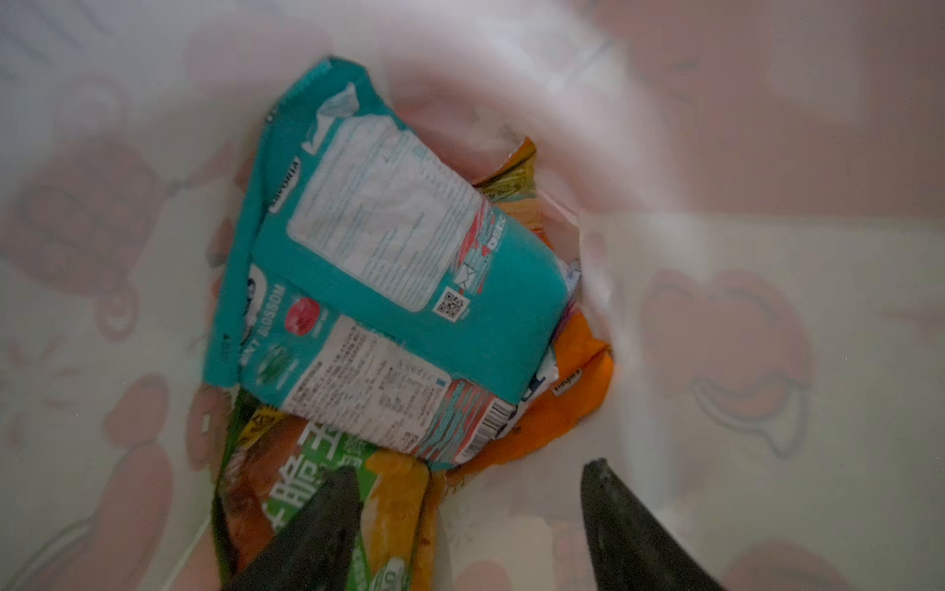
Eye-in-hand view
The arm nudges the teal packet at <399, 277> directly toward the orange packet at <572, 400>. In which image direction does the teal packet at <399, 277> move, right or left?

right

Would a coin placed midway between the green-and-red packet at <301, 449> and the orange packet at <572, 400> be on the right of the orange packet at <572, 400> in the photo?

no

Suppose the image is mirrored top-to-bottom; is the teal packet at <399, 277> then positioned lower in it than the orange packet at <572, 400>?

yes

